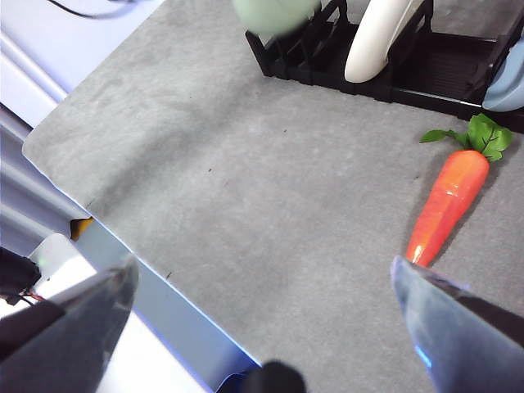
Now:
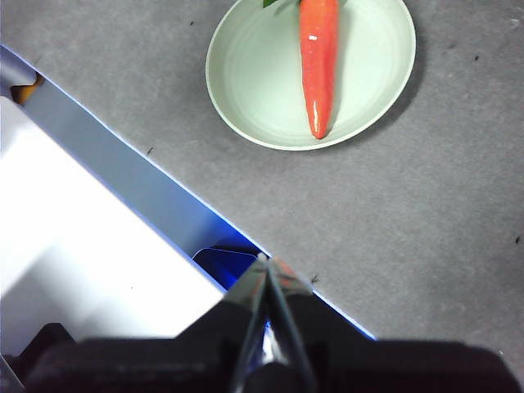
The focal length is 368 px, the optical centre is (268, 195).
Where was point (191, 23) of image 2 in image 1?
[210, 169]
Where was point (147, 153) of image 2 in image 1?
[167, 277]
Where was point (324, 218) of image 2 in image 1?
[316, 333]
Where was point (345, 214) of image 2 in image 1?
[335, 328]
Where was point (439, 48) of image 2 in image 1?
[406, 179]
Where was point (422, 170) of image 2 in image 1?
hidden
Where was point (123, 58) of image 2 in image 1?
[155, 199]
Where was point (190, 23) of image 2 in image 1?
[209, 169]
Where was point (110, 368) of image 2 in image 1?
on the gripper
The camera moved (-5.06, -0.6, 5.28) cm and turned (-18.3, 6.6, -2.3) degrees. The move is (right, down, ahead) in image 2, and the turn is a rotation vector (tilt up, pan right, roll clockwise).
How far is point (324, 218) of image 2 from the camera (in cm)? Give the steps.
In image 1: (316, 333)
Lens distortion: small
Without the rotation = (316, 333) rotated by (18.3, -6.6, 2.3) degrees = (268, 210)
Disparity in x = 268 - 324 = -56 px
Pixels from centre = 268 - 268 = 0 px
Depth = (focal length · move right - pixels from centre · move ahead) / disparity = (368 · (-5.06) - 0 · 5.28) / (-56) = (-1862.08 - 0) / (-56) = -1862.08 / (-56) = 33.3 cm
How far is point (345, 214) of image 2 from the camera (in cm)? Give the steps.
In image 1: (335, 328)
Lens distortion: small
Without the rotation = (335, 328) rotated by (18.3, -6.6, 2.3) degrees = (286, 206)
Disparity in x = 286 - 345 = -59 px
Pixels from centre = 286 - 268 = 18 px
Depth = (focal length · move right - pixels from centre · move ahead) / disparity = (368 · (-5.06) - 18 · 5.28) / (-59) = (-1862.08 - 95.04) / (-59) = -1957.12 / (-59) = 33.2 cm
